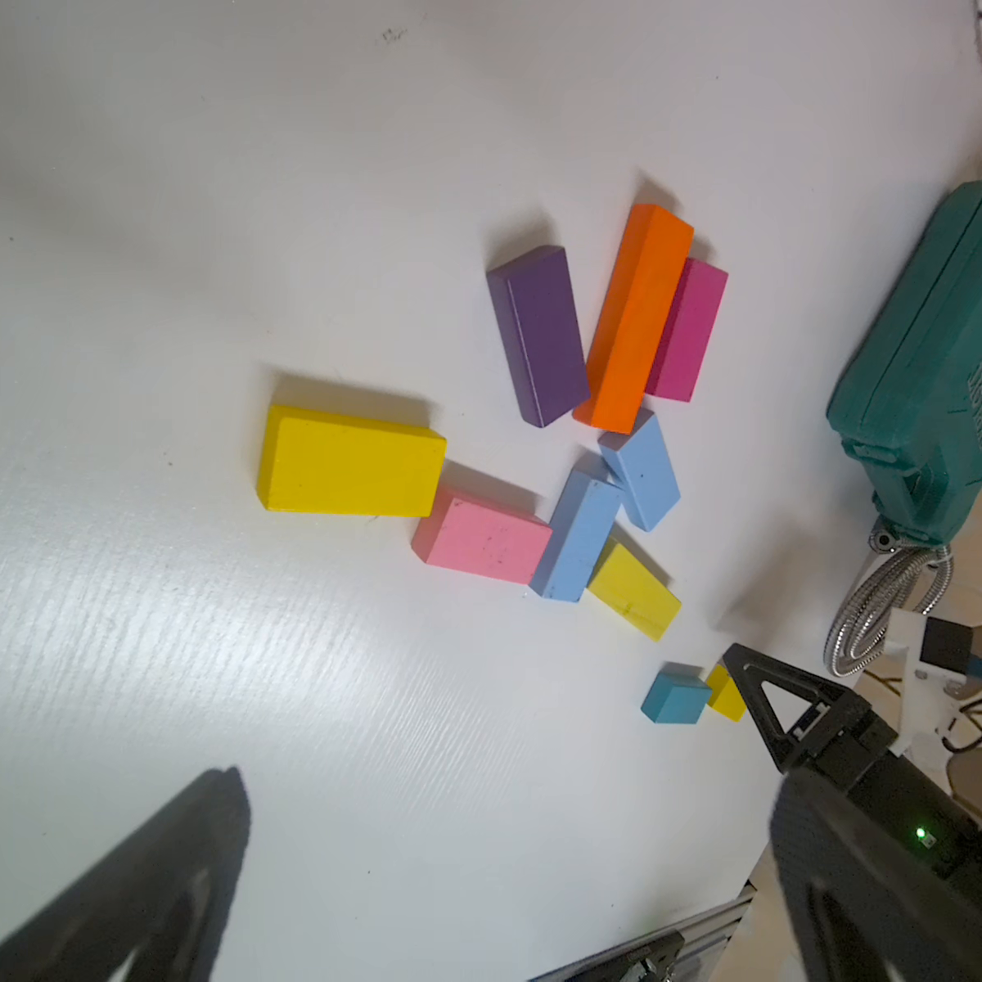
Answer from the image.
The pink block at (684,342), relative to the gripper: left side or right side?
right
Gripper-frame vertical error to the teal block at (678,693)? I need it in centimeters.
down: 20.2 centimeters
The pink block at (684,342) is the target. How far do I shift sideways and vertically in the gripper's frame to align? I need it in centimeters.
right: 8.2 centimeters, up: 2.8 centimeters
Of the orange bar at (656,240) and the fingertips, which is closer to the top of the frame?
the orange bar at (656,240)
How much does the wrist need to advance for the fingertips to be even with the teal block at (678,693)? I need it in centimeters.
21.7 centimeters
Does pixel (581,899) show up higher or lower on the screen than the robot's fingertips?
lower
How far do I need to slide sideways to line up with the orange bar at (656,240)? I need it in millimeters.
right: 61 millimeters
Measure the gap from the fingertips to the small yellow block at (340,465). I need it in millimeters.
118 millimeters
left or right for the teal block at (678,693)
right
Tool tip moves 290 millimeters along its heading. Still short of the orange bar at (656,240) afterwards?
no
